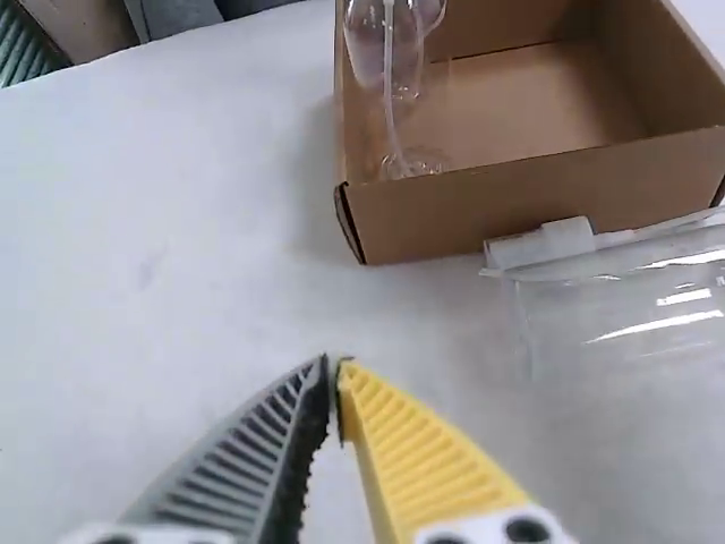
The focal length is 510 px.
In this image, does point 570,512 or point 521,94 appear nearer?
point 570,512

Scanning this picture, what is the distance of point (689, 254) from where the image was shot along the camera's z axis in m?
0.245

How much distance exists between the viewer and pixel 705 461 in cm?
19.6

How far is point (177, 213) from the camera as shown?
0.332 meters

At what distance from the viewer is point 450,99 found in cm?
35.7

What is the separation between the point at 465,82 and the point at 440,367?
8.78 inches

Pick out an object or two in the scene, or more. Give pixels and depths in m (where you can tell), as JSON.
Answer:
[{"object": "box", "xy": [532, 192], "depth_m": 0.245}, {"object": "clear plastic bag", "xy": [619, 306]}]

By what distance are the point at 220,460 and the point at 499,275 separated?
0.627 feet

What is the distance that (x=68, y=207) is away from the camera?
0.357 meters

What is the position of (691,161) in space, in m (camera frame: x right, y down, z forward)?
(0.147, -0.050, 0.231)

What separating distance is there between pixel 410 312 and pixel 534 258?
67 mm

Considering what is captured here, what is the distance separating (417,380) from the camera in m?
0.237

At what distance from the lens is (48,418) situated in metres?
0.257

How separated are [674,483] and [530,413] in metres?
0.056

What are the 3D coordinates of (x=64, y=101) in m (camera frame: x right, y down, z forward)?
(-0.261, -0.149, 0.444)

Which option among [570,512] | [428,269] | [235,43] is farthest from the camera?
[235,43]

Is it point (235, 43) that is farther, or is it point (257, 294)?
point (235, 43)

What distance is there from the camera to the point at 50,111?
1.437ft
